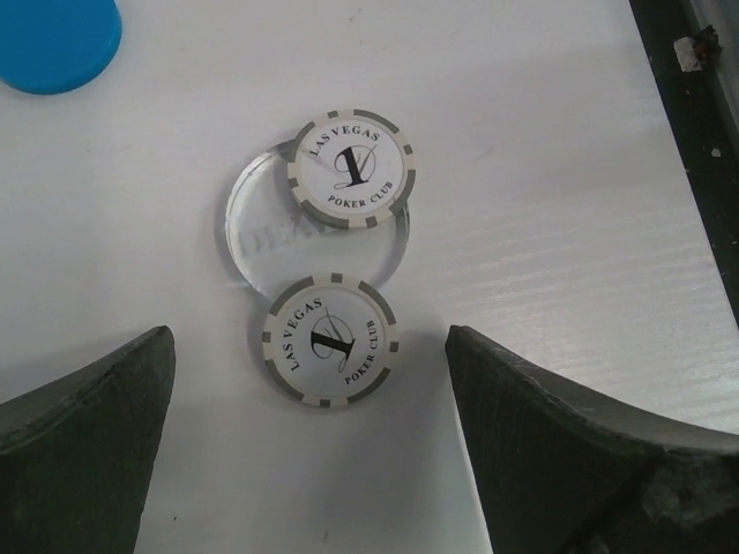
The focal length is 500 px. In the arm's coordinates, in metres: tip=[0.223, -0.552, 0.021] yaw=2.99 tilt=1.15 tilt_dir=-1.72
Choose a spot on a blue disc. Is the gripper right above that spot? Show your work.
Blue disc: at (46, 40)
Spot straight below the gripper: (311, 337)
Gap right in the image: about -0.093 m
Gap up in the image: about 0.105 m
Image right, in the arm's axes = (cos(yaw), sin(yaw)) = (cos(2.99), sin(2.99)) = (-0.989, 0.151)
Image up, in the arm's axes = (-sin(yaw), cos(yaw)) = (-0.151, -0.989)
Move = gap right * image right + gap up * image up = -0.093 * (-0.989, 0.151) + 0.105 * (-0.151, -0.989) = (0.076, -0.118) m
Goal = tip + move = (0.223, -0.552) + (0.076, -0.118) = (0.299, -0.670) m
Length of the move = sqrt(0.076^2 + (-0.118)^2) = 0.140 m
Lined up (within 0.02 m)? 0.140 >= 0.02, so no
